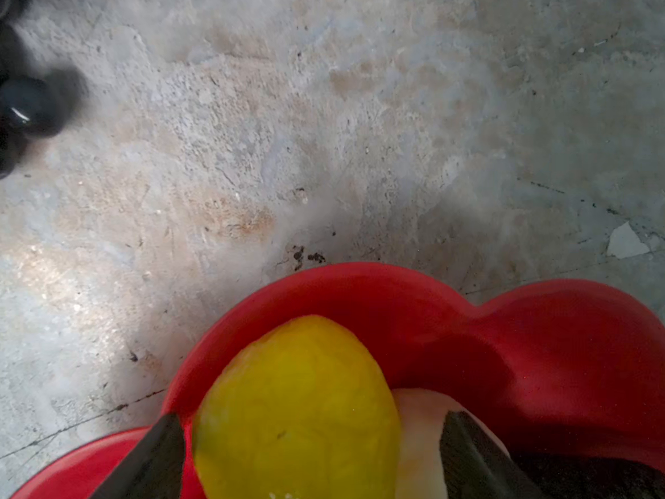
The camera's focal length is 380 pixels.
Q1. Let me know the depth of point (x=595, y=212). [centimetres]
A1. roughly 17.6 cm

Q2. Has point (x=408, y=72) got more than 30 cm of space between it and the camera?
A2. nope

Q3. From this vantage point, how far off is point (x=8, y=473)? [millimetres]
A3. roughly 144 mm

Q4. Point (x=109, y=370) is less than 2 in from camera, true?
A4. nope

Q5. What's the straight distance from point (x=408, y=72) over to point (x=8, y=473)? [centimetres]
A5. roughly 21.0 cm

